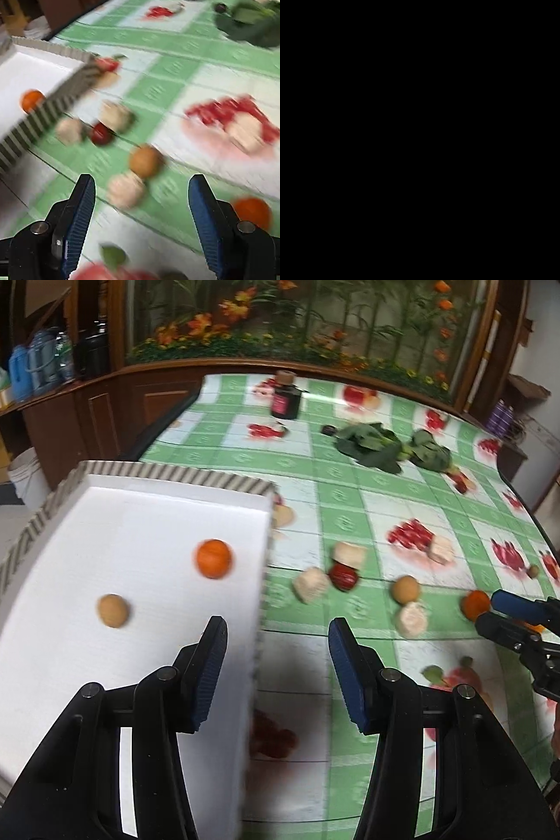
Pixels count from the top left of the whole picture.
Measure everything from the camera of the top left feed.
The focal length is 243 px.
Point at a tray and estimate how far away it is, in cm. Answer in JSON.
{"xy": [54, 108], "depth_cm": 26.3}
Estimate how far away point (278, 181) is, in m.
0.17
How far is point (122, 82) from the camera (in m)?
0.30
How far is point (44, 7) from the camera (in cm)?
155.8
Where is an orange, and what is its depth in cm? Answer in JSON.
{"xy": [253, 212], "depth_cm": 13.4}
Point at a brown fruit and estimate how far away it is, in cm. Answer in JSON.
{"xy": [145, 161], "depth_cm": 18.7}
